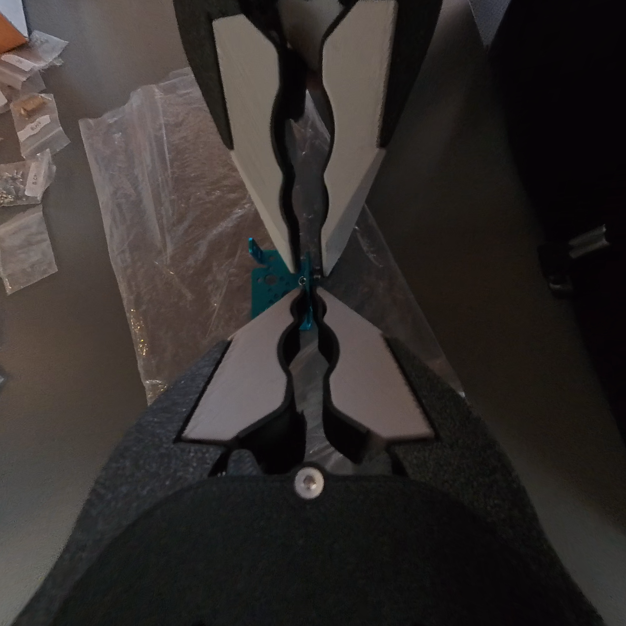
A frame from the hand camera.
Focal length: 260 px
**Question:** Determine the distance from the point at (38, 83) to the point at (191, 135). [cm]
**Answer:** 15.4 centimetres

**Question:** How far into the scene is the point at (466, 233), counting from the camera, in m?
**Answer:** 0.164 metres

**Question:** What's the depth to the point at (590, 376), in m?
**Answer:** 0.143 metres

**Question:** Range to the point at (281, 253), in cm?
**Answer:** 14.1 centimetres

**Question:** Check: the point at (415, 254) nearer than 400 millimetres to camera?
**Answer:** yes

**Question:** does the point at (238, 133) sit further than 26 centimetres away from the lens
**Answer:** no

